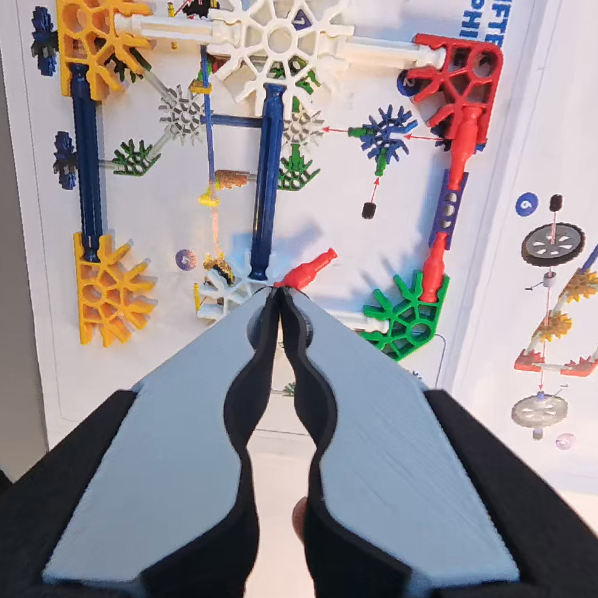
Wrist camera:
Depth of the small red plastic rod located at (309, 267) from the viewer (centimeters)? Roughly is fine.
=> approximately 15 cm
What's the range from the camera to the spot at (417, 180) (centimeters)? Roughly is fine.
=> approximately 15 cm
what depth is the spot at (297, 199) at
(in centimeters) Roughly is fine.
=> approximately 15 cm
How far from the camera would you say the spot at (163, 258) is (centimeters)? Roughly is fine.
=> approximately 16 cm
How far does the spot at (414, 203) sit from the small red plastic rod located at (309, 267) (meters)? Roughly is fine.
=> approximately 0.04 m
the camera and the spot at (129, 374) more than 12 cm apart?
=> yes
